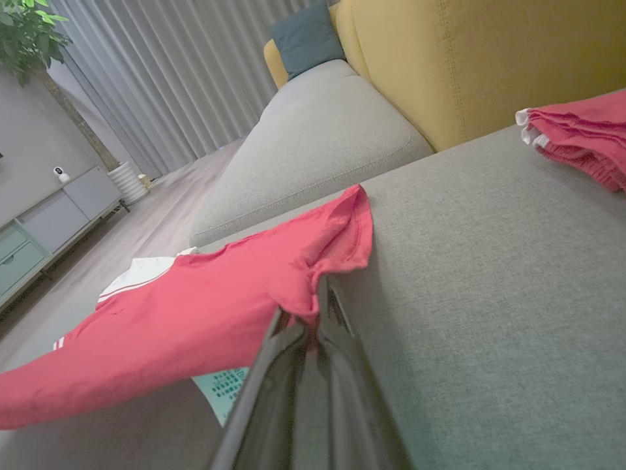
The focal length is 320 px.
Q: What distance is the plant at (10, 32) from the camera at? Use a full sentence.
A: The camera sees the plant at (10, 32) at a depth of 2.47 meters.
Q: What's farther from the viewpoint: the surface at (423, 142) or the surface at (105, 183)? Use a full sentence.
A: For the surface at (423, 142) versus the surface at (105, 183), the deeper object is the surface at (105, 183).
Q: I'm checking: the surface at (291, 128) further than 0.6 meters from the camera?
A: Yes.
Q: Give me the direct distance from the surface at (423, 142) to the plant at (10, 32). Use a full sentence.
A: Going straight from the surface at (423, 142) to the plant at (10, 32) covers 3.47 meters.
